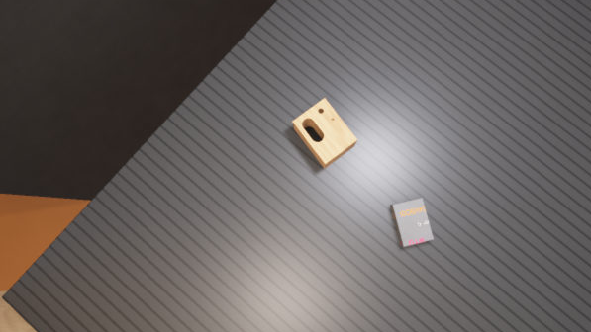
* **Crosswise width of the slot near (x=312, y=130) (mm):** 19
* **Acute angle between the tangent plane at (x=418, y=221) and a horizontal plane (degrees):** 0
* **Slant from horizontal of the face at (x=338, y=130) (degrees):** 0
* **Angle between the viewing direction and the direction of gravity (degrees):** 8
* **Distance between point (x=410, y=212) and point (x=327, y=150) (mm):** 160
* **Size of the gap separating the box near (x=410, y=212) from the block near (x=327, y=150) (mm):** 108
